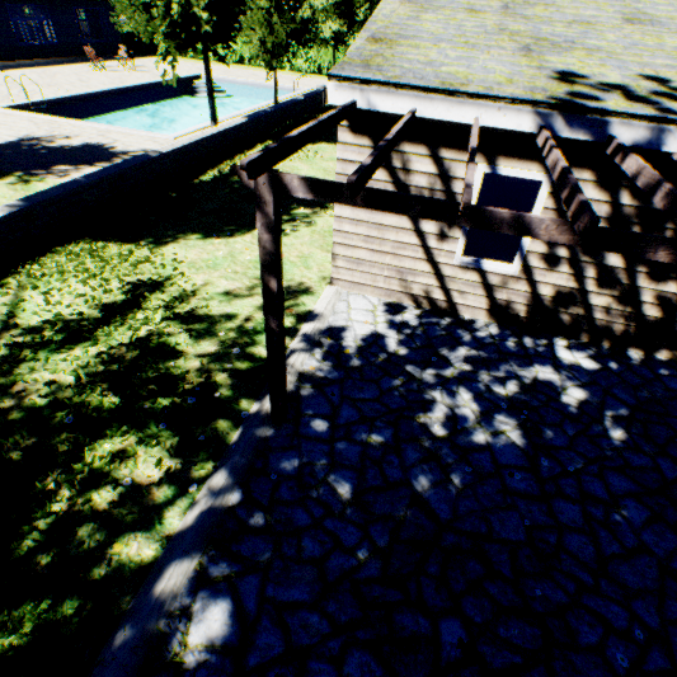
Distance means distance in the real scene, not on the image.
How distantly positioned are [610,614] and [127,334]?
673cm

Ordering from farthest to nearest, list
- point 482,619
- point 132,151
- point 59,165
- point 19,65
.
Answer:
point 19,65 > point 132,151 > point 59,165 > point 482,619

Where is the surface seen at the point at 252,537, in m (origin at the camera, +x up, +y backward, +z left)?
(-1.93, -4.06, 0.83)

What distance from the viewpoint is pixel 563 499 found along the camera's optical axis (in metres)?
4.48

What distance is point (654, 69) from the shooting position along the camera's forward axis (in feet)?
18.5

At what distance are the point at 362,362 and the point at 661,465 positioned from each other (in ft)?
13.1

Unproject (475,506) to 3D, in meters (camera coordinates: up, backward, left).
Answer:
(-1.81, -4.39, -1.49)

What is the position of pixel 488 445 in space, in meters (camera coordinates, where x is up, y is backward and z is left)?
(-1.32, -5.01, -1.88)

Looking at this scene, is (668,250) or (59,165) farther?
(59,165)

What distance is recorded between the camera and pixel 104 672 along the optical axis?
3.20m

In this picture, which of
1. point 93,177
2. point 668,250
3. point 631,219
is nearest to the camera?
point 668,250

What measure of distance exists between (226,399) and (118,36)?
39352 mm

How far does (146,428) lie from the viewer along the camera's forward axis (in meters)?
4.99

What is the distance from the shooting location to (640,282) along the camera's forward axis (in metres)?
5.90

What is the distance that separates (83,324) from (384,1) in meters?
9.10

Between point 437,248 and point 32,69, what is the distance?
1162 inches

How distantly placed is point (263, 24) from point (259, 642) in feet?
67.4

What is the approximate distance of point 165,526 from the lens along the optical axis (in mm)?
4115

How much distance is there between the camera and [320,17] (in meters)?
23.0

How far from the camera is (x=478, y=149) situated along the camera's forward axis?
18.0ft

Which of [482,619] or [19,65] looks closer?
[482,619]

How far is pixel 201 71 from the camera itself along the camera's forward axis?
92.5 feet

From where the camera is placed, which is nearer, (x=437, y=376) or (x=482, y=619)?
(x=482, y=619)
